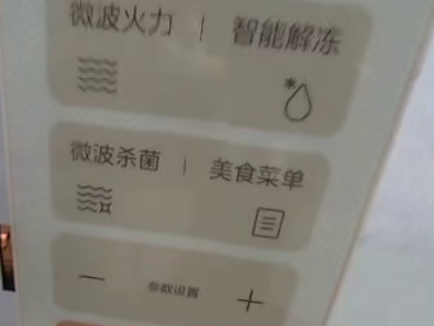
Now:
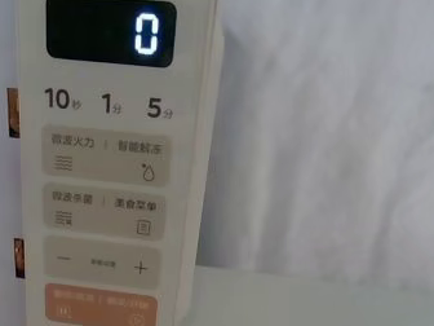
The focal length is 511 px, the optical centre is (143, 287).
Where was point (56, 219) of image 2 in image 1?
[78, 201]
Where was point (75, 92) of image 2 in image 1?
out of view
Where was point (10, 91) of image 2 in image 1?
out of view
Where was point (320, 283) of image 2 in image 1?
[420, 259]
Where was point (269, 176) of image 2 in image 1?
hidden
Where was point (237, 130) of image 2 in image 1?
hidden
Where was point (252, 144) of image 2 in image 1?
hidden
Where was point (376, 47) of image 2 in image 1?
out of view
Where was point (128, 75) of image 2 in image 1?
out of view
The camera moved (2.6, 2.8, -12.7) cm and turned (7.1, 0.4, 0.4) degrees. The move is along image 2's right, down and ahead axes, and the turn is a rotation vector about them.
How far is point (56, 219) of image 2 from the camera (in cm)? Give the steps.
Same point in image 1: (78, 201)
Lens distortion: small
Corrected for the turn = (78, 201) rotated by (-7.1, -0.4, -0.4) degrees = (75, 266)
Shift in y = 266 - 219 = 47 px
Pixels from centre = 266 - 287 = -21 px
Depth = (focal length * move down - pixels from centre * move ahead) / shift = (511 * 2.8 - (-21) * (-12.7)) / 47 = (1430.8 - 266.7) / 47 = 1164.1 / 47 = 24.8 cm
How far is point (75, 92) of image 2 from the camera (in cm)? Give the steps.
Same point in image 1: out of view, so can't triangulate
Estimated depth ≈ 21.4 cm
